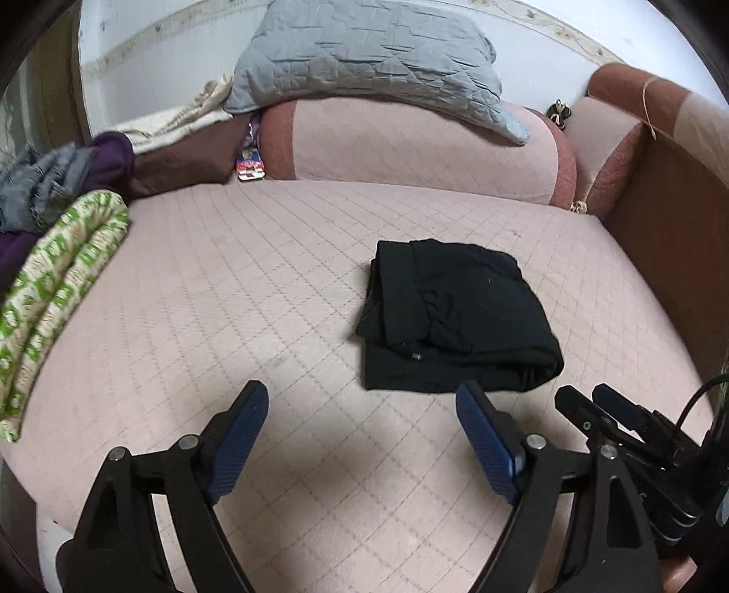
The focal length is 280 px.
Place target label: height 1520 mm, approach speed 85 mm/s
Q: how about point column 528, row 183, is it farther than 40 centimeters from the camera
A: Yes.
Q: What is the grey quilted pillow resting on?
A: It is resting on top of the long pink cushion at the back.
Q: More than 10 centimeters between the camera and the pink quilted sofa seat at column 219, row 292?
A: Yes.
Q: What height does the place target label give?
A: 1520 mm
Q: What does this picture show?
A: A robot or hand-held gripper is in front of a pink quilted seat or bed with a folded black garment on it and cushions and cloths around the edges.
